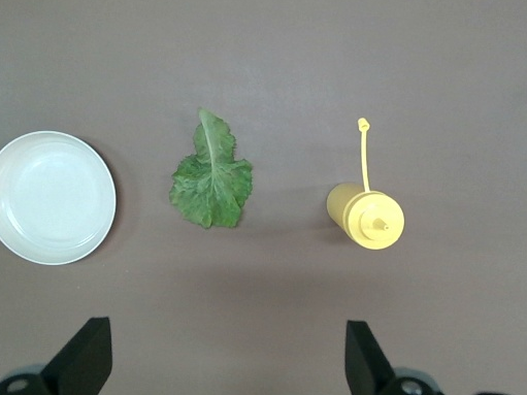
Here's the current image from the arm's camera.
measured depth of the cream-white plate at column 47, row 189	601 millimetres.
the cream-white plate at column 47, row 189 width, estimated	197 millimetres.
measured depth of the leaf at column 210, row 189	585 millimetres.
